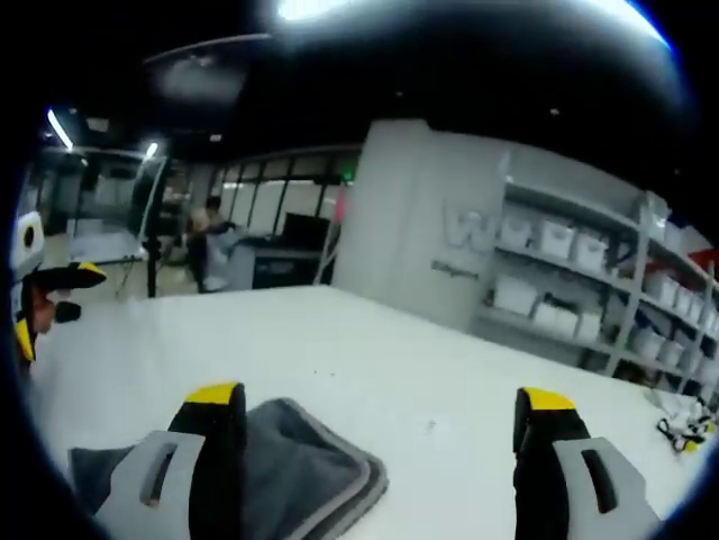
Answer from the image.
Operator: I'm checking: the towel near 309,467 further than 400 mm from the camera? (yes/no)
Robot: No.
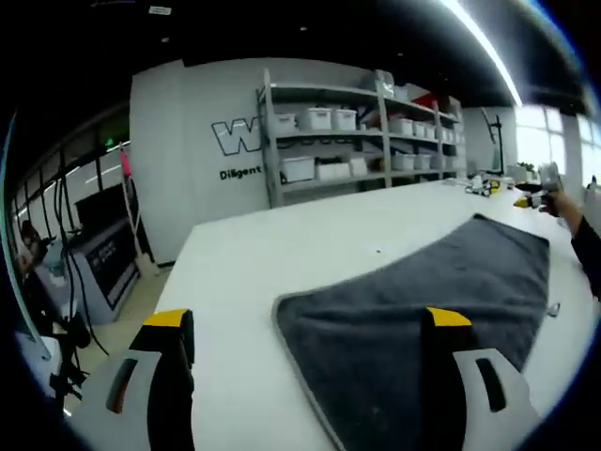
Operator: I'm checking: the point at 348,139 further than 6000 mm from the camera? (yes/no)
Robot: No.
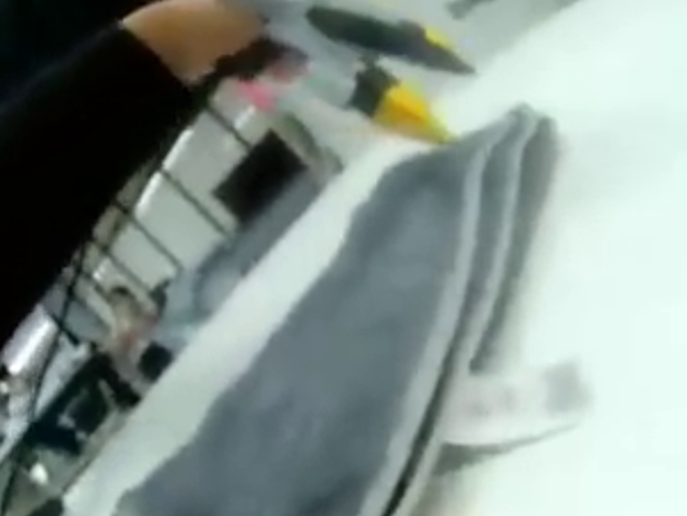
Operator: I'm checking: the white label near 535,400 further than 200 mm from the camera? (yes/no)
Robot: No.
